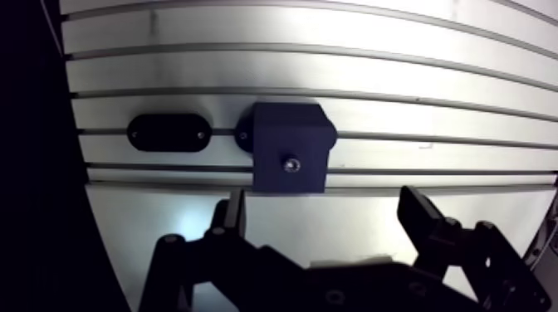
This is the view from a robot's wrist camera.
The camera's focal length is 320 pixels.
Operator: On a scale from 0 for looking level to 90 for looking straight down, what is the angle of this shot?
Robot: 64 deg
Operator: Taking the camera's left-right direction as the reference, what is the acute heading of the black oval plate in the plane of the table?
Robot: 5 deg
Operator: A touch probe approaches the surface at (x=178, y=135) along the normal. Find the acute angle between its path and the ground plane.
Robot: 68 deg
